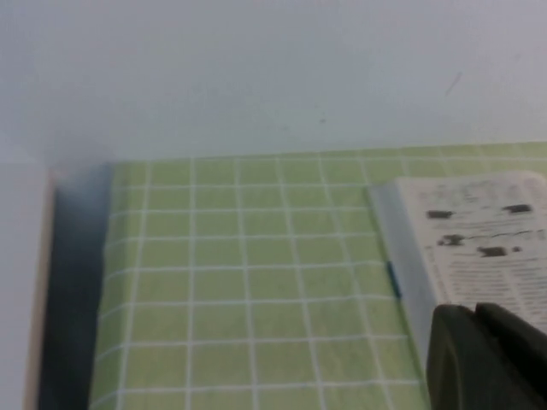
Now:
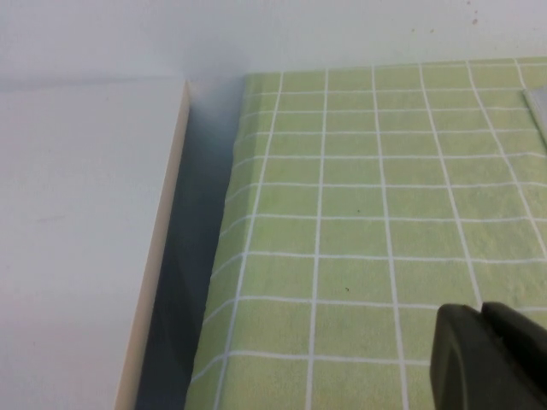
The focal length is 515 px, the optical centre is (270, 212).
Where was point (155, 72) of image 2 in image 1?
[14, 159]
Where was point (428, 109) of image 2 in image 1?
[285, 208]
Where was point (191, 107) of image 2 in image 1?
[57, 191]
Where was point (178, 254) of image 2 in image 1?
[48, 323]
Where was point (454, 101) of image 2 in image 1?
[307, 198]
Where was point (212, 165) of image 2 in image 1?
[81, 241]
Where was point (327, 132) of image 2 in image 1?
[193, 237]
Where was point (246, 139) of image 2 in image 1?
[113, 245]
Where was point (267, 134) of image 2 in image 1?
[134, 240]
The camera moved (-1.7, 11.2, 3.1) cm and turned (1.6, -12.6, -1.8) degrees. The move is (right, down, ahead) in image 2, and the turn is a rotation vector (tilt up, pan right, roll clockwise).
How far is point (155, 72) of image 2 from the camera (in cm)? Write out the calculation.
Match in image 1: (14, 159)
Lens distortion: small
With the camera's turn undone = (14, 159) rotated by (-1.6, 12.6, 1.8) degrees = (145, 171)
Shift in y = 171 − 72 = 99 px
Pixels from centre = 171 − 212 = -41 px
Depth = (focal length × move down − pixels from centre × move ahead) / shift = (515 × 11.2 − (-41) × 3.1) / 99 = (5768 − (-127.1)) / 99 = 5895.1 / 99 = 59.5 cm
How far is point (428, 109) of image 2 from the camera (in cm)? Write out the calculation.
Match in image 1: (285, 208)
Lens distortion: small
With the camera's turn undone = (285, 208) rotated by (-1.6, 12.6, 1.8) degrees = (401, 225)
Shift in y = 225 − 109 = 116 px
Pixels from centre = 225 − 212 = 13 px
Depth = (focal length × move down − pixels from centre × move ahead) / shift = (515 × 11.2 − 13 × 3.1) / 116 = (5768 − 40.3) / 116 = 5727.7 / 116 = 49.4 cm
